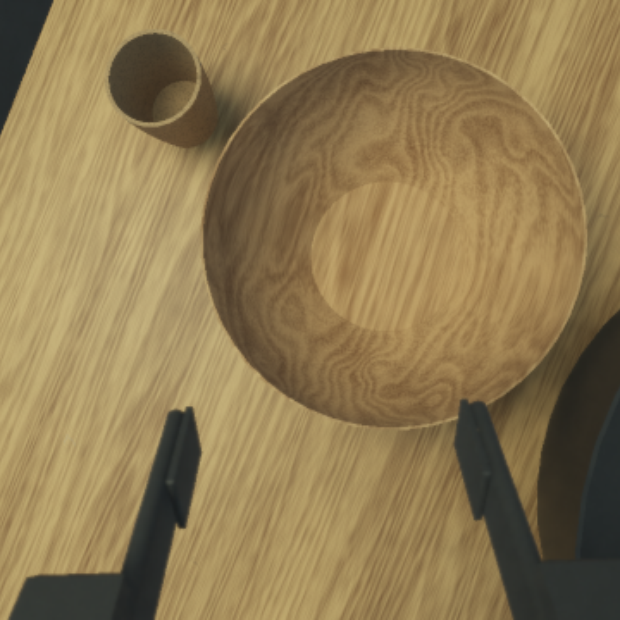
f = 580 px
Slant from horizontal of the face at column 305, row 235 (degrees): 41
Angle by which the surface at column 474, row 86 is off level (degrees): 75
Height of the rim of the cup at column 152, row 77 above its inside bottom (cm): 4
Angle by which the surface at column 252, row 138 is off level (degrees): 75
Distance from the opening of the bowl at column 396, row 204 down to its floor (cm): 6
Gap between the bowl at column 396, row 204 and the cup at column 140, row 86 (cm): 3
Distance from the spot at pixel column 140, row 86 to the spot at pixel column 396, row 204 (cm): 15
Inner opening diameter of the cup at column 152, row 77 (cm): 4
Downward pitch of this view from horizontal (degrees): 83
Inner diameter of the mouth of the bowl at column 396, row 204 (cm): 16
